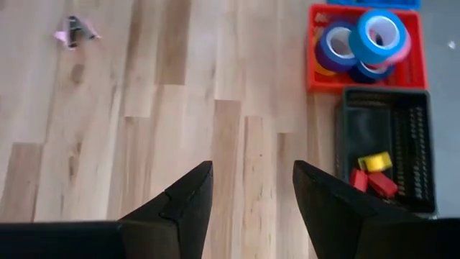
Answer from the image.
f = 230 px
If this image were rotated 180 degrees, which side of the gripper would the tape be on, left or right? left
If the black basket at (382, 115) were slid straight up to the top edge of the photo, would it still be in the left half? no
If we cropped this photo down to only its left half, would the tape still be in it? no
